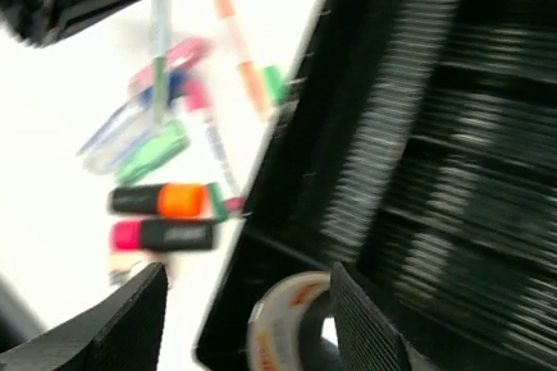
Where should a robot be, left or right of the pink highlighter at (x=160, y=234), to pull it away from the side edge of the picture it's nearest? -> right
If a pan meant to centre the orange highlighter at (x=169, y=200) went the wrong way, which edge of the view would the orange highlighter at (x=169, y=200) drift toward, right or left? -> left
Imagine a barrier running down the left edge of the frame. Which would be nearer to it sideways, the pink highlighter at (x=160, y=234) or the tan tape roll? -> the pink highlighter
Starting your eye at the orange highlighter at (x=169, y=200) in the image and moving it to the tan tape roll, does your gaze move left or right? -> right
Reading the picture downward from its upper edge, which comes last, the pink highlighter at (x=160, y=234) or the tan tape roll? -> the tan tape roll
